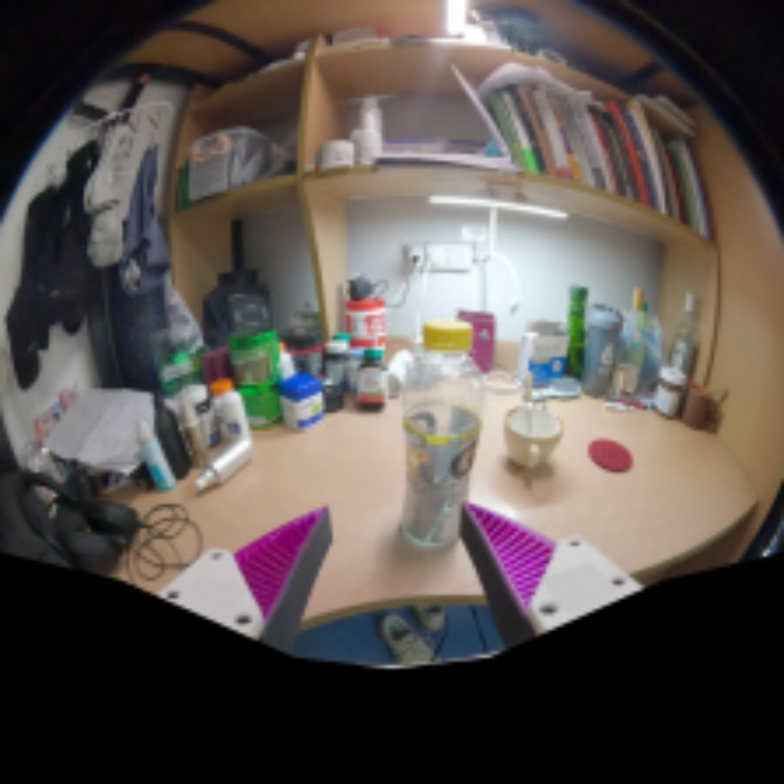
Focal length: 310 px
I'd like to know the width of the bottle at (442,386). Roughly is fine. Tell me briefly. About 59 mm, judging by the image.
